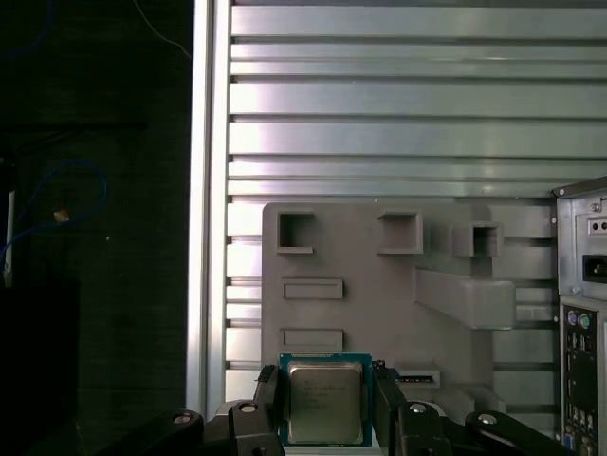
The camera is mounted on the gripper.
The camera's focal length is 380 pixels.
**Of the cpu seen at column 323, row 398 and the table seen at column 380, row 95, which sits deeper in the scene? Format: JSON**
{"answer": "table"}

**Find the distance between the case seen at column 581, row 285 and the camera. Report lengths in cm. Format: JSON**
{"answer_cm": 33.9}

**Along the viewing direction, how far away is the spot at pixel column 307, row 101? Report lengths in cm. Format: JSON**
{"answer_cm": 36.9}

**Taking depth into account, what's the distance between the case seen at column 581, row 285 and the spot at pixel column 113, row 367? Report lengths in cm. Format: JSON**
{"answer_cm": 127.5}

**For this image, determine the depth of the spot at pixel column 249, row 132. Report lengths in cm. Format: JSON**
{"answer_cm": 36.9}

